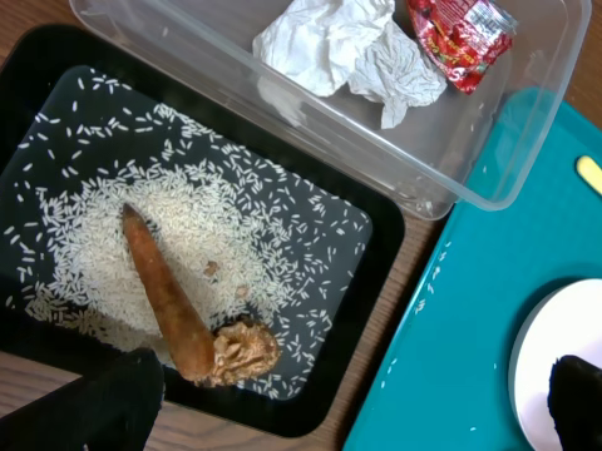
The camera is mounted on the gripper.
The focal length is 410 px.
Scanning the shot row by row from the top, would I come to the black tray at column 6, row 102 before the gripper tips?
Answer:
yes
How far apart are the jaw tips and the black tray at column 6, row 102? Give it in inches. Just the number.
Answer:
11.0
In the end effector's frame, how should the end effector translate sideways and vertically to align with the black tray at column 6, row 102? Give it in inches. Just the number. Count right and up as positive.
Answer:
[-8.3, 1.3]
